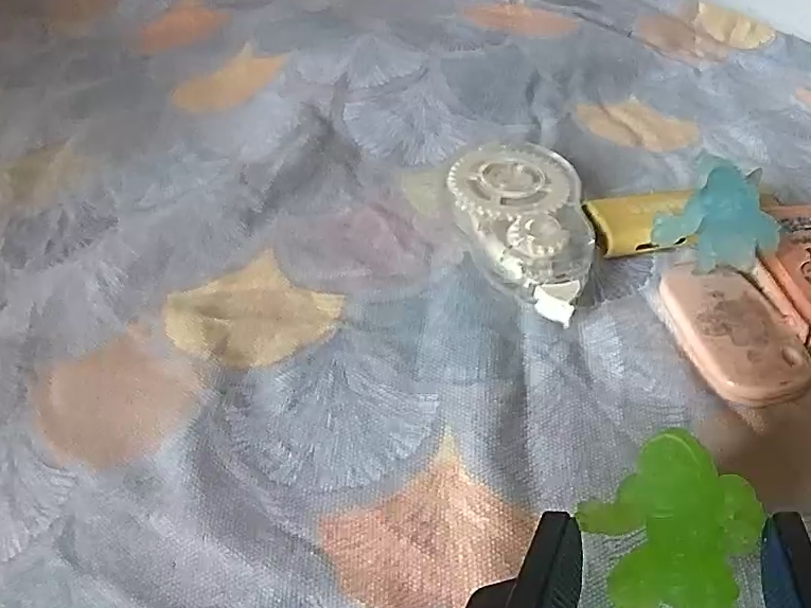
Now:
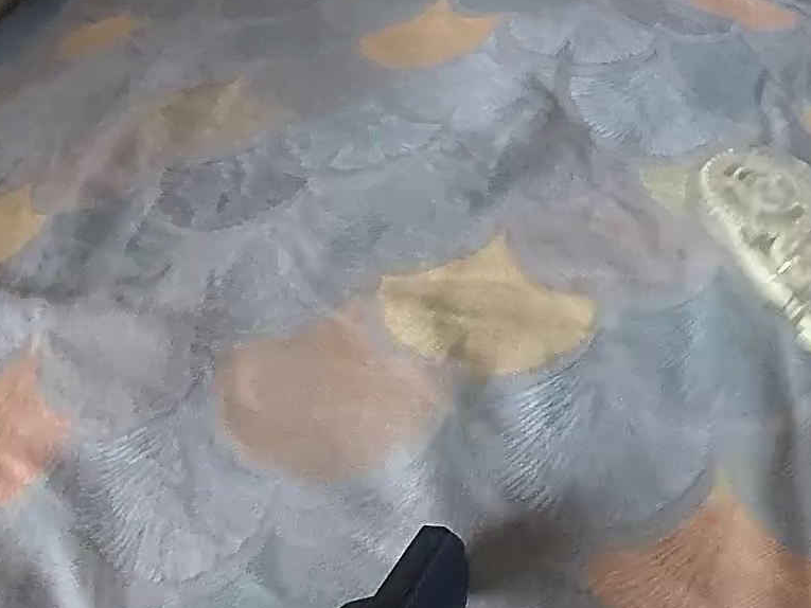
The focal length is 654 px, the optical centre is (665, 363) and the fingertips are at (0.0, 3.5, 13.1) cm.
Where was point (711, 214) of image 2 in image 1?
[459, 209]
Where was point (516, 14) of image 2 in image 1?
[304, 50]
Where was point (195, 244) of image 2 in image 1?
[25, 282]
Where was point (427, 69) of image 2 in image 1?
[224, 110]
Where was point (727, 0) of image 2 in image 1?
[505, 15]
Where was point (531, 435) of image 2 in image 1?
[276, 416]
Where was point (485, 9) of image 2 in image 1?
[278, 49]
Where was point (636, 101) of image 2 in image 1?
[404, 116]
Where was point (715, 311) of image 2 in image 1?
[454, 294]
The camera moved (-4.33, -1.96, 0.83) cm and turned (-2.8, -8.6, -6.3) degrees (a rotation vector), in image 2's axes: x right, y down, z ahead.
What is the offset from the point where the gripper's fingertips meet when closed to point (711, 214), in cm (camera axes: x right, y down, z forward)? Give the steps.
Match in image 1: (459, 209)
Lens distortion: too large to triangulate
Depth by eye ≈ 20.0 cm
Right of the camera = (x − centre x) × depth ÷ focal length = (711 − 665) × 20.0 ÷ 654 = 1.4 cm
Down from the camera = (y − centre y) × depth ÷ focal length = (214 − 363) × 20.0 ÷ 654 = -4.6 cm
From the fingertips = (right, down, depth) − fingertips = (1.4, -4.6, 20.0) − (0.0, 3.5, 13.1) = (1.4, -8.1, 6.9) cm
Between the fingers? no
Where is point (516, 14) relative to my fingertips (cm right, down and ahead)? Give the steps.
Match in image 1: (304, 50)
Lens distortion: too large to triangulate
Depth by eye ≈ 22.8 cm
Right of the camera ≈ -5.9 cm
Down from the camera ≈ -13.9 cm
From the fingertips = (right, down, depth) − fingertips = (-5.9, -13.9, 22.8) − (0.0, 3.5, 13.1) = (-5.9, -17.4, 9.7) cm
Between the fingers? no
